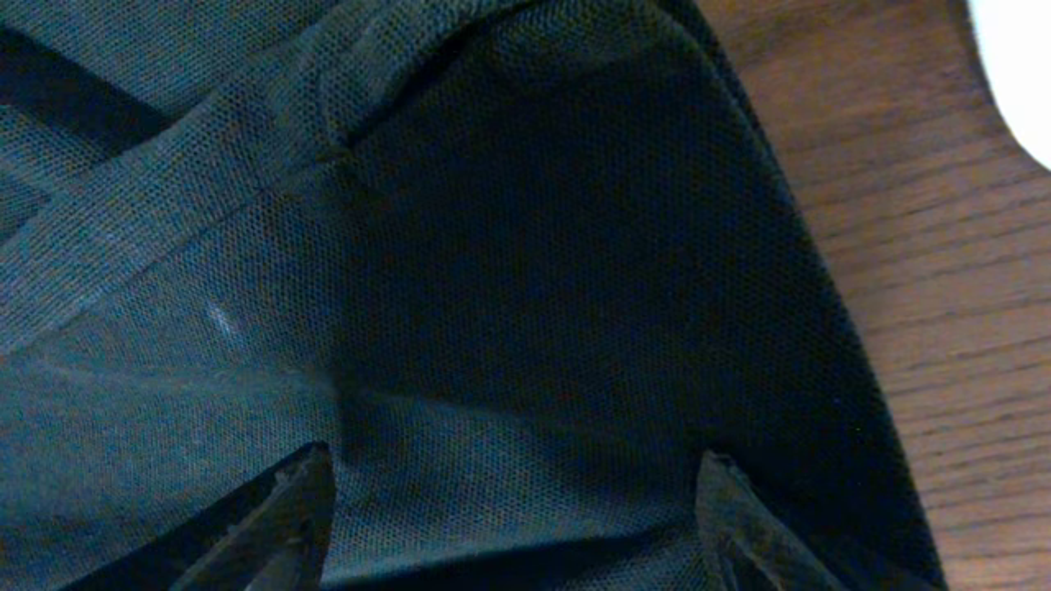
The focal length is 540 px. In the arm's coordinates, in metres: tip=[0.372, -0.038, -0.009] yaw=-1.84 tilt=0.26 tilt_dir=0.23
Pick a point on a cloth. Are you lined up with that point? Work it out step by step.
Cloth: pixel (411, 237)
Going straight down, the gripper lands at: (522, 477)
Error right in the picture ≈ -0.019 m
Error up in the picture ≈ 0.043 m
Picture right, in the arm's axes = (cos(yaw), sin(yaw)) = (cos(-1.84), sin(-1.84)) = (-0.266, -0.964)
Picture up, in the arm's axes = (-sin(yaw), cos(yaw)) = (0.964, -0.266)
Move = error right × picture right + error up × picture up = -0.019 × (-0.266, -0.964) + 0.043 × (0.964, -0.266) = (0.047, 0.007) m
Goal = tip + move = (0.372, -0.038) + (0.047, 0.007) = (0.419, -0.031) m
Length of the move = √(0.047² + 0.007²) = 0.048 m
Lined up (within 0.02 m)? 0.048 ≥ 0.02, so no
